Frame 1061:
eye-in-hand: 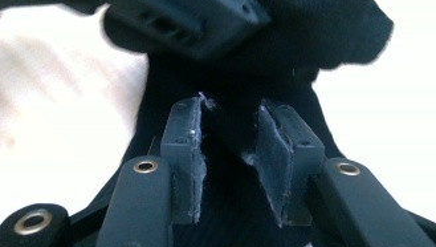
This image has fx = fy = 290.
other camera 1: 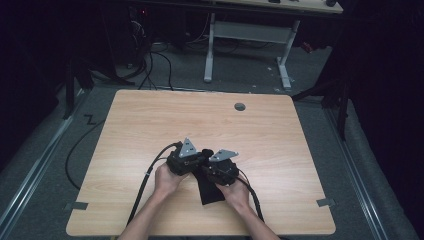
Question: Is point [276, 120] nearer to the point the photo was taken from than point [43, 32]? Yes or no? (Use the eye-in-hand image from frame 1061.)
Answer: yes

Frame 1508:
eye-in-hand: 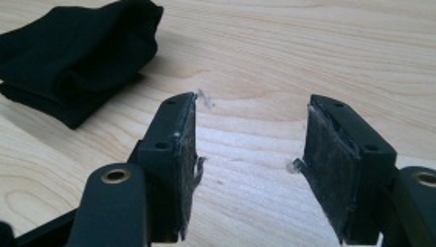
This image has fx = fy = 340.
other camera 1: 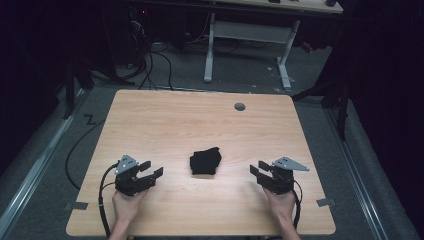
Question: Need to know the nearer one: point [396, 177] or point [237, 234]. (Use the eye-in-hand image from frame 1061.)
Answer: point [237, 234]

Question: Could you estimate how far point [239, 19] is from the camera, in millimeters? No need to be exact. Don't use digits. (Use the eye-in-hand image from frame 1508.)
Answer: two hundred sixty millimetres

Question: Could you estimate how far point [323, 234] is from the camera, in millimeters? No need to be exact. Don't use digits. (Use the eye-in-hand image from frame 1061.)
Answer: sixty-nine millimetres

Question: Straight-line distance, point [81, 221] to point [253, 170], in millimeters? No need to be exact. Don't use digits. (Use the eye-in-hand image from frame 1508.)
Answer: one hundred twenty-three millimetres

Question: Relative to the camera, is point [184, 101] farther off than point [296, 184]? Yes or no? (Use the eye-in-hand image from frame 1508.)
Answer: no

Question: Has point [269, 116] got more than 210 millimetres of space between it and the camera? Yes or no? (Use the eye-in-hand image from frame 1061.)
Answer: no

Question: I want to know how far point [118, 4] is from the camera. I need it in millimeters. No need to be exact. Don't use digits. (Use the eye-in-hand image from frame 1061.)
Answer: seventy-two millimetres

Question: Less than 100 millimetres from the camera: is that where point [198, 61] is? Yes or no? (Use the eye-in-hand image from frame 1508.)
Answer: no

